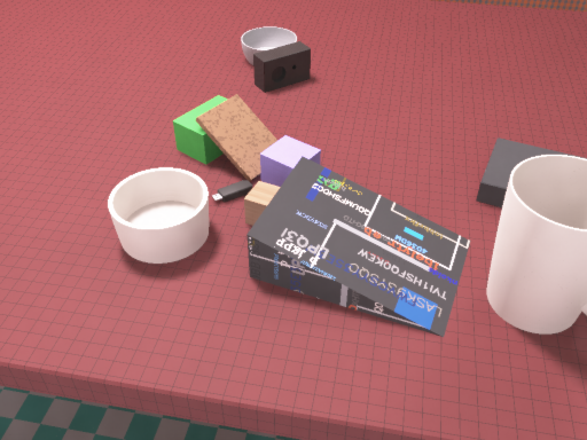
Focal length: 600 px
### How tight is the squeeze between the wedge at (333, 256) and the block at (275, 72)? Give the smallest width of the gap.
19.3 cm

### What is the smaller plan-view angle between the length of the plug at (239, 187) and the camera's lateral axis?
32 deg

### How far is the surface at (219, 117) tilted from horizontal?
33 deg

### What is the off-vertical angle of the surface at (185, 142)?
0 deg

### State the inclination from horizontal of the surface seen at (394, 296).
17 deg

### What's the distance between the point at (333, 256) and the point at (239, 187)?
13.4 cm

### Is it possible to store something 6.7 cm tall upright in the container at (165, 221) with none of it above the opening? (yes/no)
no

